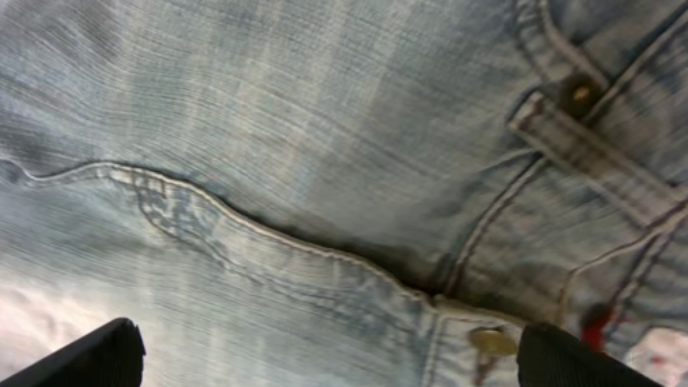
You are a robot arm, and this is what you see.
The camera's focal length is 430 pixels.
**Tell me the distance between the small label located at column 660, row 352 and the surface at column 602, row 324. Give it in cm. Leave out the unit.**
2.1

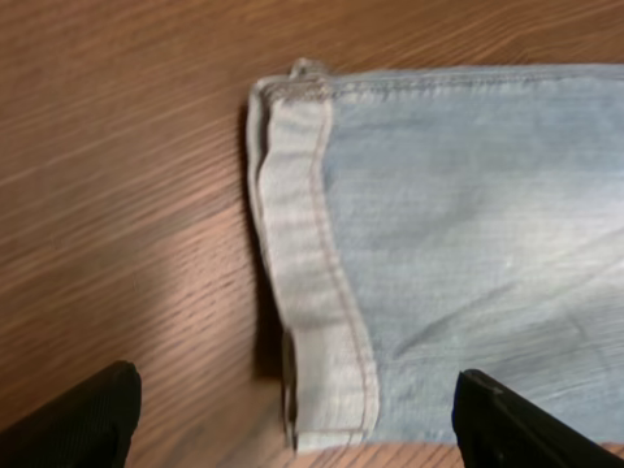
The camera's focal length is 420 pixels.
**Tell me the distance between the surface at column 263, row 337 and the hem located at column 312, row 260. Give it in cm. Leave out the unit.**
4.5

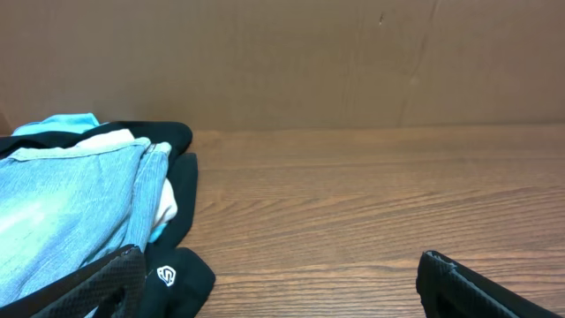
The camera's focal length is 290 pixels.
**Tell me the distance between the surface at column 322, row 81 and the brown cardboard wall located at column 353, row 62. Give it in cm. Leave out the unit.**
7.0

